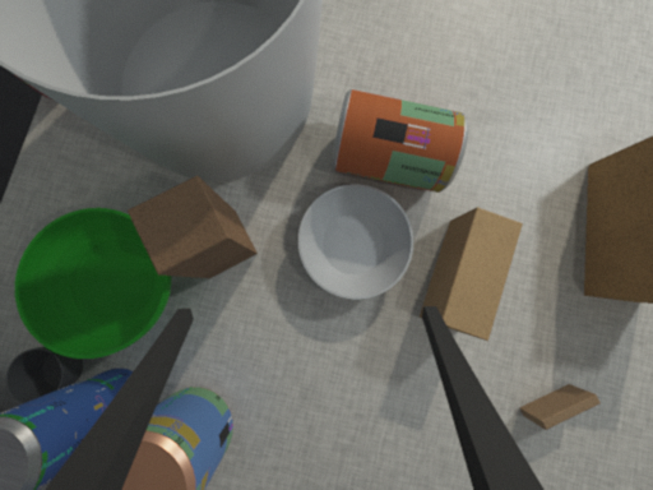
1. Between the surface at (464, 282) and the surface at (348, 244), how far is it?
About 0.115 metres
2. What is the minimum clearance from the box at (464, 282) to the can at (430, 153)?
About 0.028 metres
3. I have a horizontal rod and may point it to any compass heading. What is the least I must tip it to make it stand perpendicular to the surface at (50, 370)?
About 89 degrees
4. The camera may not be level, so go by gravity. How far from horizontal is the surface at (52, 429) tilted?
About 90 degrees
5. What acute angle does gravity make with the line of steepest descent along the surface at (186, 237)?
About 90 degrees
